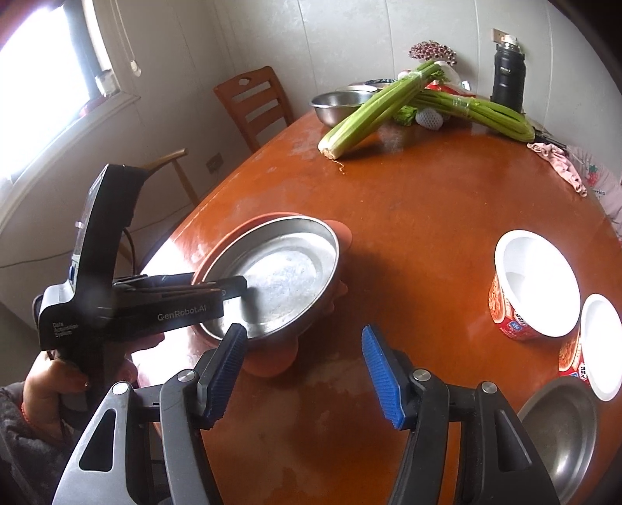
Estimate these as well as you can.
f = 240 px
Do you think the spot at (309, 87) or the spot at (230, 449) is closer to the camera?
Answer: Should be the spot at (230, 449).
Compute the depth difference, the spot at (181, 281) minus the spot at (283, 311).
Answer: The gap is 3.4 centimeters.
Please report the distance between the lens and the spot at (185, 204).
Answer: The depth is 98.0 centimeters.
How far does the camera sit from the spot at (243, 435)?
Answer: Its depth is about 15.5 centimeters.
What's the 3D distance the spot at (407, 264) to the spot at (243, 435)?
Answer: I'd say 22.0 centimeters.
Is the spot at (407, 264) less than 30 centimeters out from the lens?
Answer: Yes.
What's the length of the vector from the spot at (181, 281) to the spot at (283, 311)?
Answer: My estimate is 11.3 centimeters.
